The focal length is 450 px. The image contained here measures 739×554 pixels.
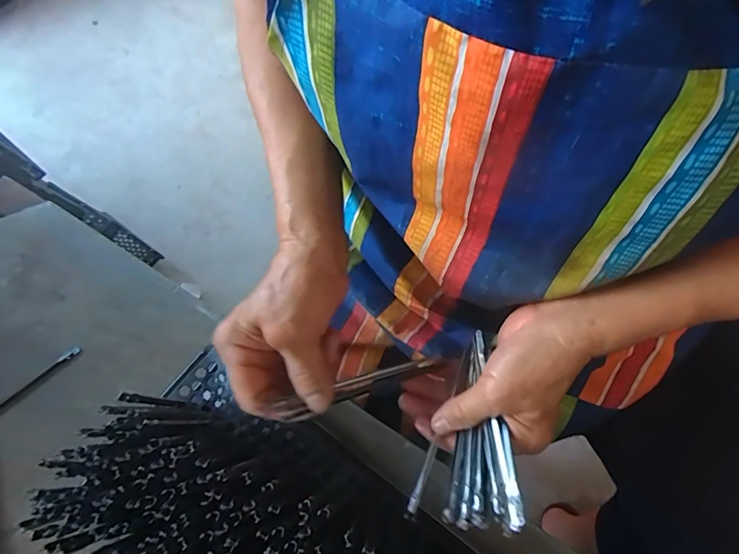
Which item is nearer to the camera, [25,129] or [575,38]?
[575,38]

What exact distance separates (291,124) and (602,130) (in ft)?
0.69

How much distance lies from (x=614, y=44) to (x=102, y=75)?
158.1 centimetres

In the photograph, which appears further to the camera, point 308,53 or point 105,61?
point 105,61

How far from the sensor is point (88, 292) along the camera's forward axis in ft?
1.65

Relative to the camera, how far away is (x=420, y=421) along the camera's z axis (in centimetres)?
31.9

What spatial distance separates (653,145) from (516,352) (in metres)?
0.15

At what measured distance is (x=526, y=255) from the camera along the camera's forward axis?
0.27 metres

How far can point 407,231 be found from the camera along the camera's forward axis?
1.001ft

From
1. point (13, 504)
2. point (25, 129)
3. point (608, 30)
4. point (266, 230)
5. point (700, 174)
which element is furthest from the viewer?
point (25, 129)

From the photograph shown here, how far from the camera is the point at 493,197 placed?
235mm

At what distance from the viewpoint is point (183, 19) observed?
4.626 ft

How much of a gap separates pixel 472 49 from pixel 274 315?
0.18m

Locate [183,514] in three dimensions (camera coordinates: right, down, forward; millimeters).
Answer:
(-106, 137, 272)

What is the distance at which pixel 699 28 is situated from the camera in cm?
14.3

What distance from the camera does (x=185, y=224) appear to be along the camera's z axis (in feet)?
3.87

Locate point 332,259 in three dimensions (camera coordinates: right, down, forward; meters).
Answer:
(-0.023, -0.012, 0.296)

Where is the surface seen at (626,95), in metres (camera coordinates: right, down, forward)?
(0.098, -0.069, 0.161)

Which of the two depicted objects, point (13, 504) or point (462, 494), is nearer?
point (462, 494)

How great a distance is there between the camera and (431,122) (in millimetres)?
209

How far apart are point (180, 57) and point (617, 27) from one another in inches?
58.74

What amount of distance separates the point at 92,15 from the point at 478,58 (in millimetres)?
1708

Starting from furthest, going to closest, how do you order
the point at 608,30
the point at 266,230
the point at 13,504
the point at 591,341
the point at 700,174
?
the point at 266,230, the point at 13,504, the point at 591,341, the point at 700,174, the point at 608,30
